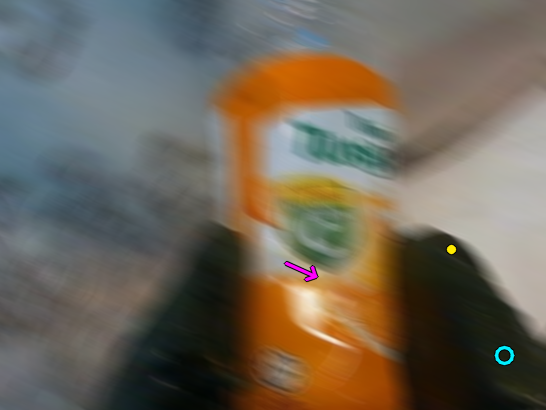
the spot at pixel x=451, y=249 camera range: 9.0 centimeters
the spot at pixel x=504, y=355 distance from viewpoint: 6.0 centimeters
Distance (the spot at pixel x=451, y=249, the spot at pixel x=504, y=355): 3.3 centimeters
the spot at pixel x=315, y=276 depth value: 9.7 centimeters
